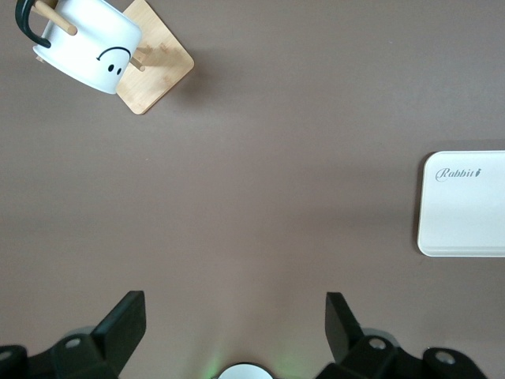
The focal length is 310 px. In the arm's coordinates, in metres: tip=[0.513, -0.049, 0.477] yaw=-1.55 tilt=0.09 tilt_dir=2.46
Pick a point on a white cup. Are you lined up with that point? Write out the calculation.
White cup: at (95, 55)
Spot straight below the gripper: (263, 186)
Gap right in the image ~ -0.177 m
Gap up in the image ~ 0.191 m
Image right, in the arm's axes = (cos(yaw), sin(yaw)) = (cos(-1.55), sin(-1.55)) = (0.021, -1.000)
Image up, in the arm's axes = (-sin(yaw), cos(yaw)) = (1.000, 0.021)
Move = gap right * image right + gap up * image up = -0.177 * (0.021, -1.000) + 0.191 * (1.000, 0.021) = (0.187, 0.181) m
Goal = tip + move = (0.513, -0.049) + (0.187, 0.181) = (0.700, 0.132) m
Distance to move = sqrt(0.187**2 + 0.181**2) = 0.260 m
Lined up (within 0.02 m)? 0.260 >= 0.02, so no
